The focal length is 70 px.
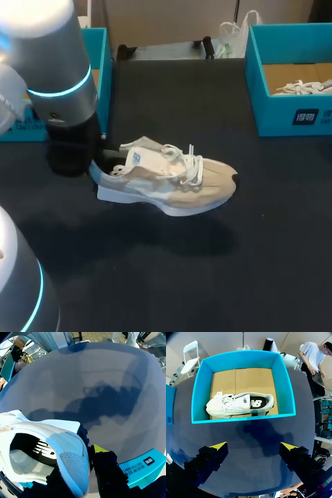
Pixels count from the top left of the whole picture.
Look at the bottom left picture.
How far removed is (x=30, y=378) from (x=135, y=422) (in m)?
0.546

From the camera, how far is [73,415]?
0.269 meters

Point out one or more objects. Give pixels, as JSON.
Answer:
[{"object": "beige-and-white laced sneaker", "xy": [71, 460]}]

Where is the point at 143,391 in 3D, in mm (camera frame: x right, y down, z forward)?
(276, -111, 237)

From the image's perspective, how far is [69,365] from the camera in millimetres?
253

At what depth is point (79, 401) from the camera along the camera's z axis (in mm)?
263

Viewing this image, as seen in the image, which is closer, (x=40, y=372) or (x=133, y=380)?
(x=133, y=380)

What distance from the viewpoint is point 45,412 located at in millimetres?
277

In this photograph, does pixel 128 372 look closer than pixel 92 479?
Yes

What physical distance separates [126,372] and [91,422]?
10.36 inches

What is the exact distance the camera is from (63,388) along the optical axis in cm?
26.3

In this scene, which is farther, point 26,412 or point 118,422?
point 26,412

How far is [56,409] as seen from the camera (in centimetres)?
27.2

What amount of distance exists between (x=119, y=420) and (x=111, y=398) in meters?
0.089

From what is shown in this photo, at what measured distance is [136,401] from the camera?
0.245 meters

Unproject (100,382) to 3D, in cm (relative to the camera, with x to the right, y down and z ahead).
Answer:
(6.6, -12.4, 25.1)

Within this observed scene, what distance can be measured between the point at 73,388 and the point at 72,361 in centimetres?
13.3

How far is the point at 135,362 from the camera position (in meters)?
0.225
